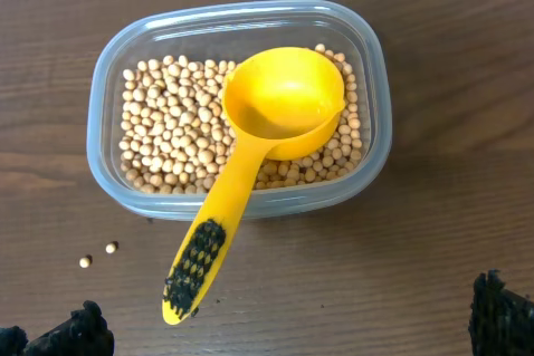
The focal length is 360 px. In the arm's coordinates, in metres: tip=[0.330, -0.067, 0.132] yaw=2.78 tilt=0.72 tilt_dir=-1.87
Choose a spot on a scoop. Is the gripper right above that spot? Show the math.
Scoop: pixel (284, 93)
Going straight down, the gripper lands at: (290, 317)
Error right in the picture ≈ -0.001 m
Error up in the picture ≈ 0.128 m
Picture right, in the arm's axes = (cos(yaw), sin(yaw)) = (cos(2.78), sin(2.78)) = (-0.935, 0.354)
Picture up, in the arm's axes = (-sin(yaw), cos(yaw)) = (-0.354, -0.935)
Move = error right × picture right + error up × picture up = -0.001 × (-0.935, 0.354) + 0.128 × (-0.354, -0.935) = (-0.044, -0.120) m
Goal = tip + move = (0.330, -0.067) + (-0.044, -0.120) = (0.286, -0.187) m
Length of the move = √((-0.044)² + (-0.120)²) = 0.128 m
Lined up (within 0.02 m)? 0.128 ≥ 0.02, so no
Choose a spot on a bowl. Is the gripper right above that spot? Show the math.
Bowl: pixel (229, 31)
Going straight down, the gripper lands at: (290, 317)
Error right in the picture ≈ -0.033 m
Error up in the picture ≈ 0.161 m
Picture right, in the arm's axes = (cos(yaw), sin(yaw)) = (cos(2.78), sin(2.78)) = (-0.935, 0.354)
Picture up, in the arm's axes = (-sin(yaw), cos(yaw)) = (-0.354, -0.935)
Move = error right × picture right + error up × picture up = -0.033 × (-0.935, 0.354) + 0.161 × (-0.354, -0.935) = (-0.026, -0.162) m
Goal = tip + move = (0.330, -0.067) + (-0.026, -0.162) = (0.304, -0.229) m
Length of the move = √((-0.026)² + (-0.162)²) = 0.164 m
Lined up (within 0.02 m)? 0.164 ≥ 0.02, so no
